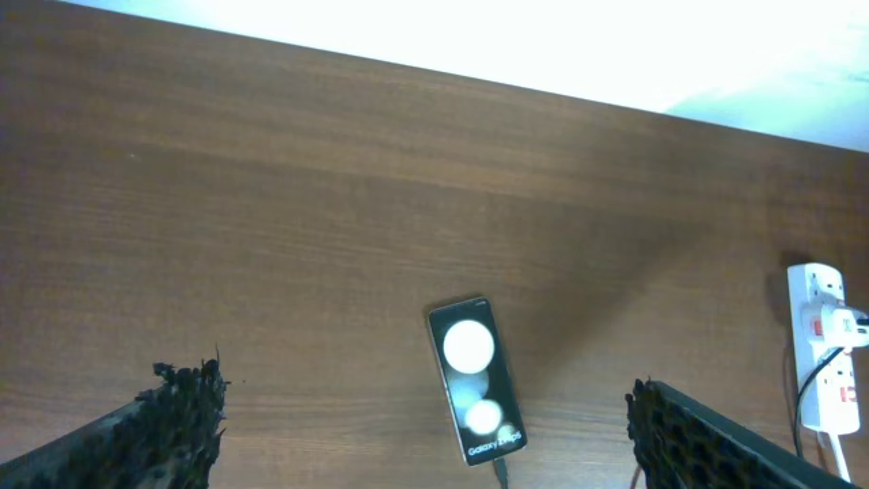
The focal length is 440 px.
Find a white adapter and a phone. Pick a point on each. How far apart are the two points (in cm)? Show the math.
White adapter: at (828, 330), depth ≈ 51.8 cm
Phone: at (471, 359), depth ≈ 47.3 cm
Difference across the image ≈ 42.9 cm
Depth difference = 51.8 − 47.3 = 4.5 cm
Straight-line distance = √(difference across the image² + depth difference²) = √(42.9² + 4.5²) = 43.1 cm
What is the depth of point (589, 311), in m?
0.519
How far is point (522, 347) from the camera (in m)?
0.493
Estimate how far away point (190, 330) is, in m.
0.430
